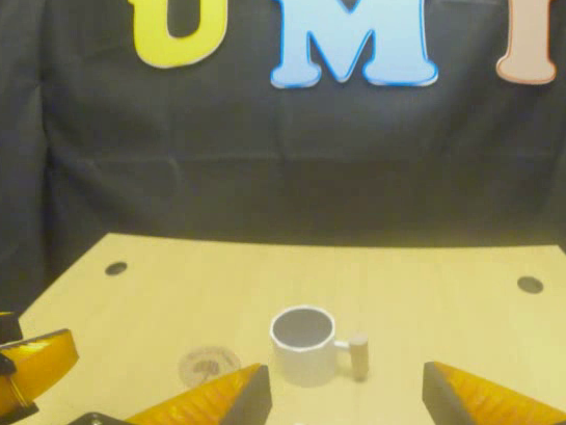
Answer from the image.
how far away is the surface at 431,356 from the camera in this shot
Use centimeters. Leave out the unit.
41.3
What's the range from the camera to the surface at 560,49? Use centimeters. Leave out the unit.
48.8
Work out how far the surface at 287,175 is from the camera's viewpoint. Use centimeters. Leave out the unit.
80.3
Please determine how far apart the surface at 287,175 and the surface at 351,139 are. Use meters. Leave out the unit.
0.178
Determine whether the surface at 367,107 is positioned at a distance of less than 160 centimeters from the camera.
yes
